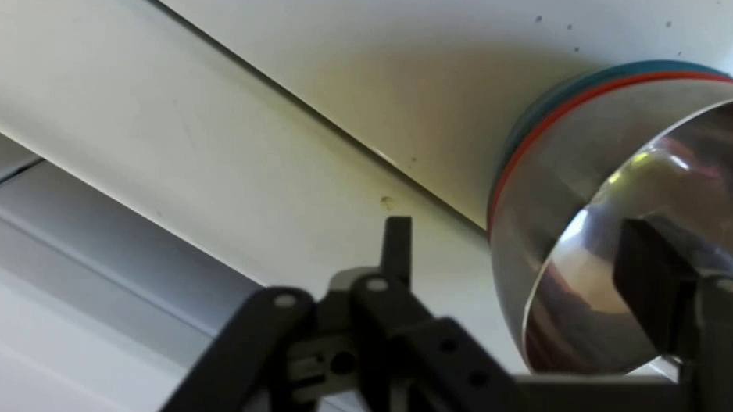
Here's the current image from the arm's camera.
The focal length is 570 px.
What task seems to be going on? handling a metal bowl
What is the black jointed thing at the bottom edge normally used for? gripping objects
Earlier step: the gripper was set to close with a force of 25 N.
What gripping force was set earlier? 25 N
is the point at (x=213, y=101) behind the point at (x=202, y=392) depth-wise Yep.
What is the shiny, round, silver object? a metal bowl
